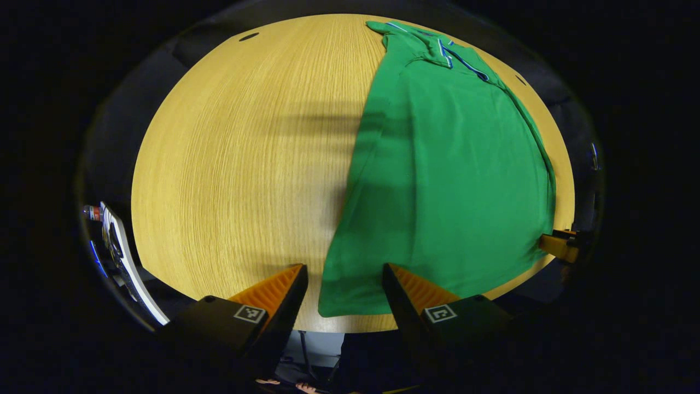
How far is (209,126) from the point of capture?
7.02 inches

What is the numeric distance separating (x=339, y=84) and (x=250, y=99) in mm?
127

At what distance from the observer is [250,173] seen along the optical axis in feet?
0.567

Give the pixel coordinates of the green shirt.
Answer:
[442,180]

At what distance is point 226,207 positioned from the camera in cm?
17.1

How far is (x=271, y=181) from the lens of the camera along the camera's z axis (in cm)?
17.2

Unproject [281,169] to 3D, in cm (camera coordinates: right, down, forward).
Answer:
(-7.0, -3.6, 17.3)

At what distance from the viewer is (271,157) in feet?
0.571

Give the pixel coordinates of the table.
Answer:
(229, 163)

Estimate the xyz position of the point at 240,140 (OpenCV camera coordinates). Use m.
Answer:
(-0.134, -0.083, 0.176)

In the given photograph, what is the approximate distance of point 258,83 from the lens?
7.16 inches

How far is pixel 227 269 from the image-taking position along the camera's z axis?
16.6 centimetres

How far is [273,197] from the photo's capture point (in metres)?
0.171
